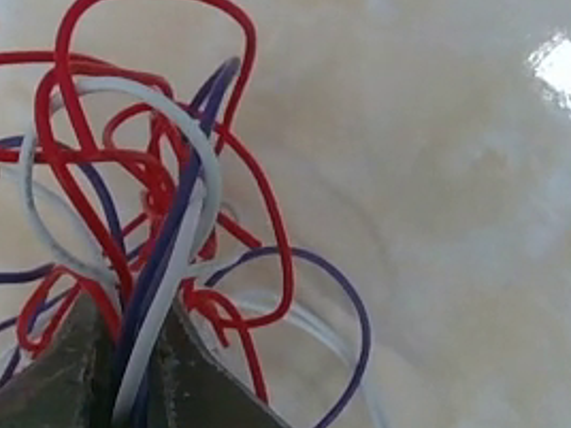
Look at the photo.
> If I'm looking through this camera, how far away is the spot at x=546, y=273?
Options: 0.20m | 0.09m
0.20m
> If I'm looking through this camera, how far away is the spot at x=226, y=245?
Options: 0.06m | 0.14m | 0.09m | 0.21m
0.21m
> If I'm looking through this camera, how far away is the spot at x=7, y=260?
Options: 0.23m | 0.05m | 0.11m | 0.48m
0.23m
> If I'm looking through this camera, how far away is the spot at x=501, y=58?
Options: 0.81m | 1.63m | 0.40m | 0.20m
0.20m
